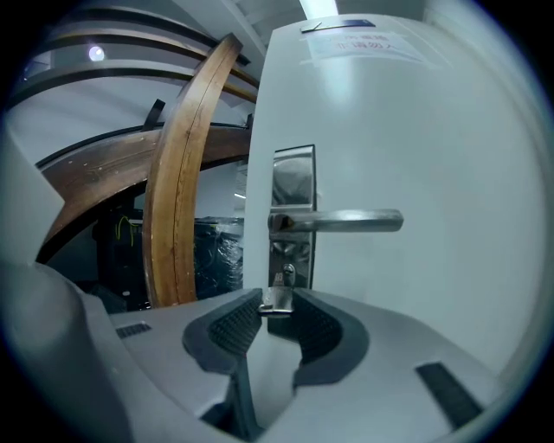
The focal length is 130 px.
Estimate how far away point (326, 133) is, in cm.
17.4
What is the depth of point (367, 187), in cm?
15.0
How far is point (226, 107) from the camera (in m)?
2.085
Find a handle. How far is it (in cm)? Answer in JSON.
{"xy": [379, 221], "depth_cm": 8.7}
